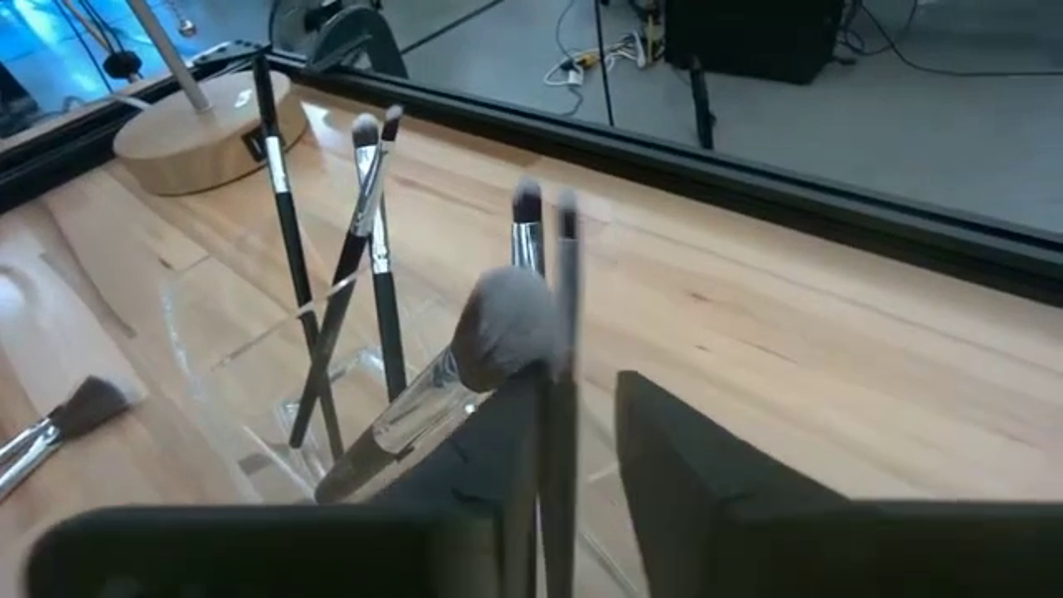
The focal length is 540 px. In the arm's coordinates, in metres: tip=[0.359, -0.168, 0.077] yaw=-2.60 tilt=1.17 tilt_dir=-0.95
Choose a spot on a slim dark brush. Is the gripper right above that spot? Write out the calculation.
Slim dark brush: pixel (563, 299)
Where the gripper would land: (579, 392)
Error right in the image: about -0.001 m
Error up in the image: about 0.012 m
Image right, in the arm's axes = (cos(yaw), sin(yaw)) = (cos(-2.60), sin(-2.60)) = (-0.857, -0.516)
Image up, in the arm's axes = (-sin(yaw), cos(yaw)) = (0.516, -0.857)
Move = error right * image right + error up * image up = -0.001 * (-0.857, -0.516) + 0.012 * (0.516, -0.857) = (0.007, -0.010) m
New position = tip + move = (0.359, -0.168) + (0.007, -0.010) = (0.366, -0.178) m
Distance to move = sqrt(0.007^2 + (-0.010)^2) = 0.012 m
Lined up (within 0.02 m)? 0.012 < 0.02, so yes
